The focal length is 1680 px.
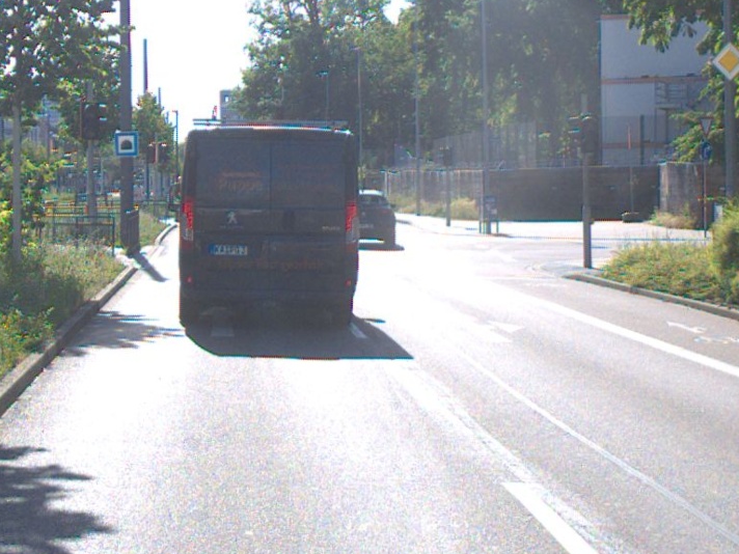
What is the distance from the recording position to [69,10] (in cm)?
2458

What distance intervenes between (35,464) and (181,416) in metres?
2.15

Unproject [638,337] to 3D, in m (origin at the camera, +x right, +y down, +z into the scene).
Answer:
(2.90, 0.62, 18.41)

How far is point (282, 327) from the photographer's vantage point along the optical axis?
1873 cm

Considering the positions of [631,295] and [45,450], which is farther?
[631,295]

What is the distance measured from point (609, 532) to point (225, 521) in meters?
1.75

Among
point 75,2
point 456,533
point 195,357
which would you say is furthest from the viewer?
point 75,2

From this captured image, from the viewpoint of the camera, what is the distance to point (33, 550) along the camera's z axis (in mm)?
7179

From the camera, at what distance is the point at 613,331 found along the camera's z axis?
19.1 m

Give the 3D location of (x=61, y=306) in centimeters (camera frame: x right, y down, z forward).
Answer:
(-345, 32, 1863)

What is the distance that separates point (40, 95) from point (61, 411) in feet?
46.7

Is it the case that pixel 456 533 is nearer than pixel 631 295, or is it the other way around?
pixel 456 533

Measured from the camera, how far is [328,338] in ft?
57.4

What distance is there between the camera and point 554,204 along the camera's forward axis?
71194 millimetres

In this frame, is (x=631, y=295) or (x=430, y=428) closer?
(x=430, y=428)

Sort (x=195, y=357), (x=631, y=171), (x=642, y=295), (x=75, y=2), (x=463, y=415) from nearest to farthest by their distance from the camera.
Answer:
(x=463, y=415), (x=195, y=357), (x=75, y=2), (x=642, y=295), (x=631, y=171)

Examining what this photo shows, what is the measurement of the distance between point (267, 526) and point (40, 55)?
18288mm

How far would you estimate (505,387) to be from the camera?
532 inches

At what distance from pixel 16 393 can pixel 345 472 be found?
3512mm

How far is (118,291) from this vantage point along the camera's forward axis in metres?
24.2

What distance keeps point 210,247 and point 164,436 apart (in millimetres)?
7764

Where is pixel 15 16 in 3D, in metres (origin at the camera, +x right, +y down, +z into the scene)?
(-5.44, -3.81, 25.32)

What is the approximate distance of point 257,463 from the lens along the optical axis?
9444 millimetres
